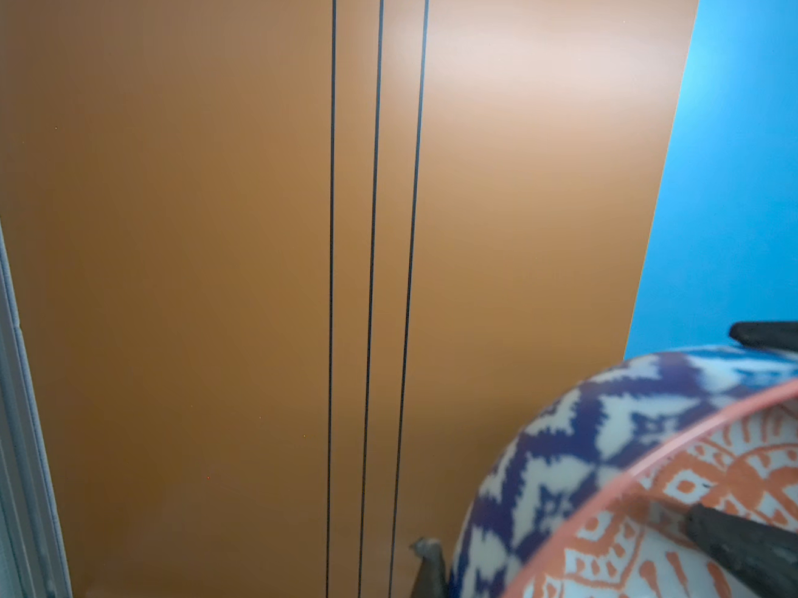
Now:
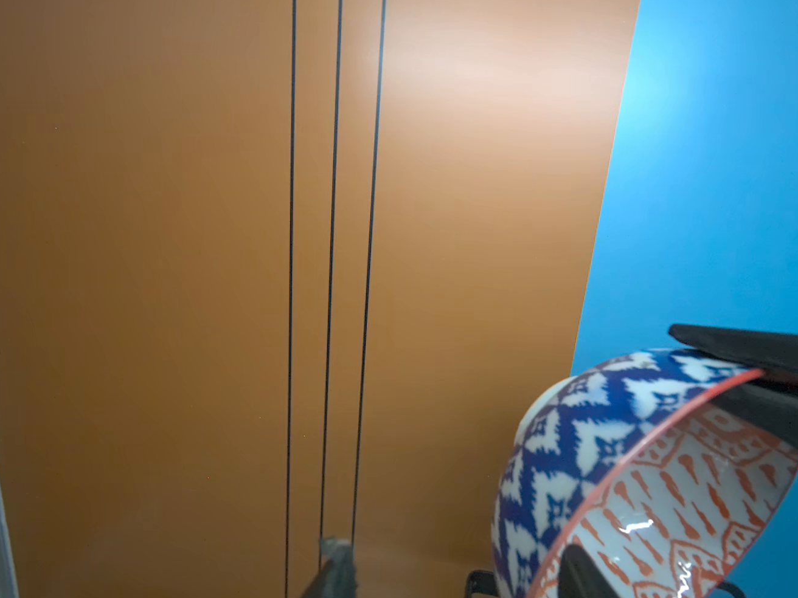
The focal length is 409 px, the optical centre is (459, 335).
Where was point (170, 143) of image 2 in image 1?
[209, 135]
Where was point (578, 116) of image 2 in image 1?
[635, 95]
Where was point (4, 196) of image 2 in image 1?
[48, 192]
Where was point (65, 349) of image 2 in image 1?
[109, 344]
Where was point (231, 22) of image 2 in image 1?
[270, 6]
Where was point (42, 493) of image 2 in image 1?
[90, 484]
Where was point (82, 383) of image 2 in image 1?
[126, 377]
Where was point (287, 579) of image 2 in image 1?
[327, 572]
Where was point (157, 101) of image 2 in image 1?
[196, 91]
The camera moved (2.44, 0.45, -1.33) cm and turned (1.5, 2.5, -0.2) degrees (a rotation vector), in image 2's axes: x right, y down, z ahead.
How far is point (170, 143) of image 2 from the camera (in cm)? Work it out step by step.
Same point in image 1: (209, 135)
Lens distortion: small, but non-square pixels can throw off triangulation
Depth by eye ≈ 36.1 cm
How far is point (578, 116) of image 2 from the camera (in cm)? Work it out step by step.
Same point in image 1: (635, 95)
Lens distortion: small, but non-square pixels can throw off triangulation
Depth by eye ≈ 34.6 cm
